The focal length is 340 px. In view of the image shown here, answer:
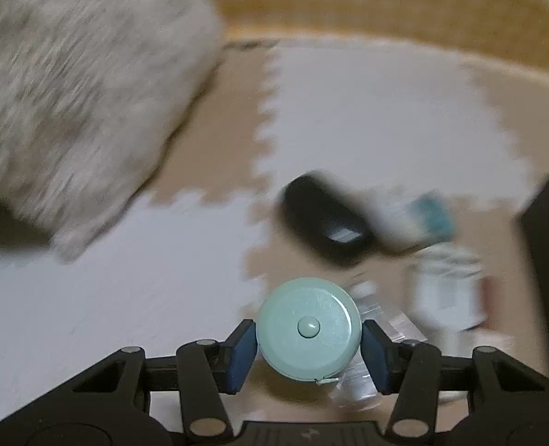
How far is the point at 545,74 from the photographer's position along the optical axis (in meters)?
0.423

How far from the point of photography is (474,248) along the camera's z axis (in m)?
0.254

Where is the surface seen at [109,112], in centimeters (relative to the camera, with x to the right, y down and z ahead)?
(-12.9, -8.6, 23.5)

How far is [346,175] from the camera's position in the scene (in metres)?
0.301

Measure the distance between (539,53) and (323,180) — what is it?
485mm

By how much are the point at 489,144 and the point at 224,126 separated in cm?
29.6

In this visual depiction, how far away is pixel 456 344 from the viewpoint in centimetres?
18.7

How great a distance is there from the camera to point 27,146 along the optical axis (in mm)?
190

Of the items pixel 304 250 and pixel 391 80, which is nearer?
pixel 304 250

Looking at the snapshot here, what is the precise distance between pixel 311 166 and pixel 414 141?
117mm

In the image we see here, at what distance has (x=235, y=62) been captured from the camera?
1.389ft

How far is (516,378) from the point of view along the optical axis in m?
0.069

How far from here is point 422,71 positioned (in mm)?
417

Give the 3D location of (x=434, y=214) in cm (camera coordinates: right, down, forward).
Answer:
(12.4, -0.8, 24.7)

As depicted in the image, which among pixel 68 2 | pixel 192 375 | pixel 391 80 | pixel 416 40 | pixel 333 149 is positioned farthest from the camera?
pixel 416 40

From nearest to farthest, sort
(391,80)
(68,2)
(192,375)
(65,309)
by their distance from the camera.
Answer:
(192,375), (68,2), (65,309), (391,80)

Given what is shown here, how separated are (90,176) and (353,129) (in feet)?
0.827

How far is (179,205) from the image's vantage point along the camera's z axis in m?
0.285

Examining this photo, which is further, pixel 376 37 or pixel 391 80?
pixel 376 37

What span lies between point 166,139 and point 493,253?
31.1 cm

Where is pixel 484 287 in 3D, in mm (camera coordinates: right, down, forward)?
(153, 46, 214)

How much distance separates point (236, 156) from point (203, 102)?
0.336 feet

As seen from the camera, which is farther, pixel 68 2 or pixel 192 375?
pixel 68 2
